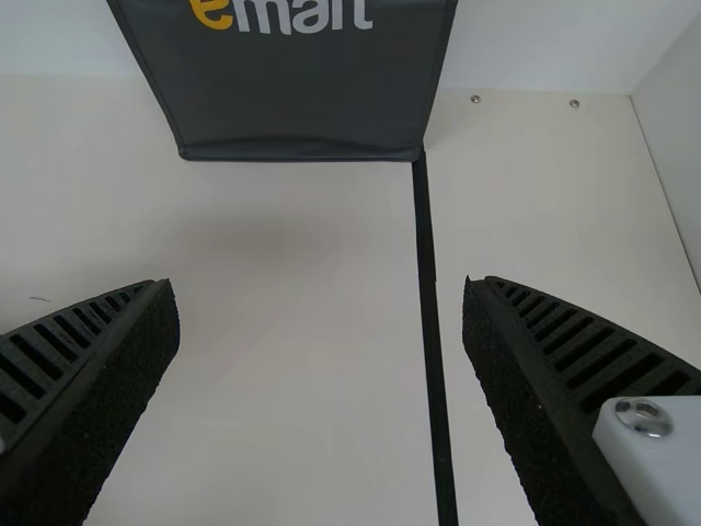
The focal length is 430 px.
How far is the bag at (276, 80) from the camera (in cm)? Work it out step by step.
Real span ~ 28.9 cm
Edges: (148, 80), (437, 80)
Span in pixels = 437 - 148 = 289 px
Distance = focal length * real span / span in pixels = 430 * 28.9 / 289 = 43.0 cm
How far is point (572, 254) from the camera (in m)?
0.495
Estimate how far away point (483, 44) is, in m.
0.538
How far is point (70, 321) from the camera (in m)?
0.089
